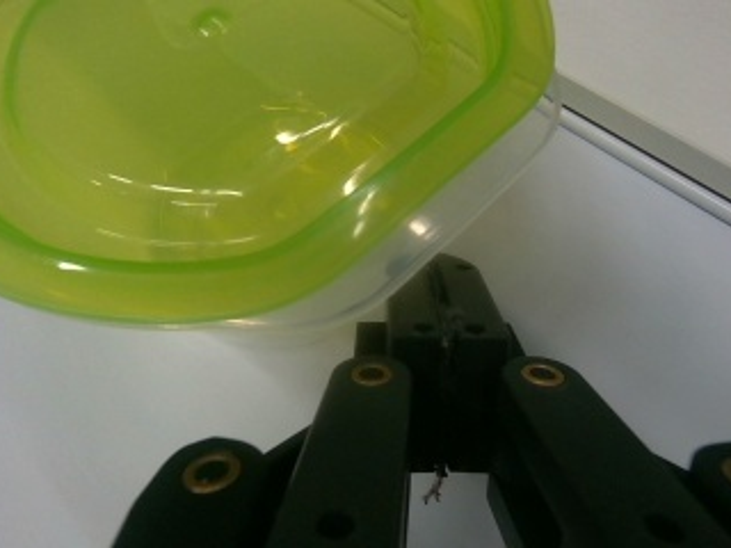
1. How far into the scene is point <515, 190>, counting from the camera? Use a full sentence.
The scene depth at point <515, 190> is 13.3 cm.
2. Is point <195, 142> nearer to the point the photo was taken from than point <62, 300>? True or false?
false
3. Point <510, 197> — depth? Use a full sentence.
Point <510, 197> lies at roughly 13.3 cm from the camera.
4. How far into the scene is point <636, 234>, counting from the camera? Use a full sentence.
Relative to the camera, point <636, 234> sits at a depth of 12.6 cm.
5. What's the spatial distance between point <510, 197> and point <195, 142>? Tell me briefly.
Straight-line distance, point <510, 197> to point <195, 142>: 8.9 cm.
